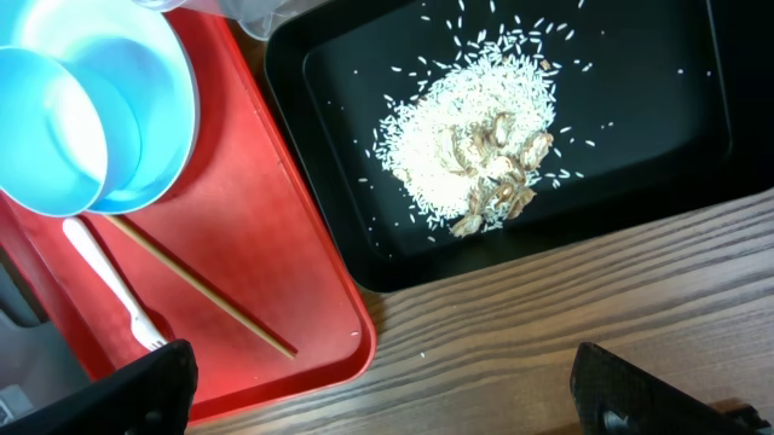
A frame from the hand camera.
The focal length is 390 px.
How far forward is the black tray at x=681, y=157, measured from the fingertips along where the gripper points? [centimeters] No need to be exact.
17
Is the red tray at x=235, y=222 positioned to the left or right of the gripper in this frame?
left
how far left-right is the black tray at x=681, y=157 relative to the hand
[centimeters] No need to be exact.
right 19
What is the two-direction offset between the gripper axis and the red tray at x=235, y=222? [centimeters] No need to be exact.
left 12 and down 7
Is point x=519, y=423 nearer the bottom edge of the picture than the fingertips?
yes
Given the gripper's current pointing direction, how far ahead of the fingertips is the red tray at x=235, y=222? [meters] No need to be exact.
0.22
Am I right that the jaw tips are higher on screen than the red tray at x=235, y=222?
no
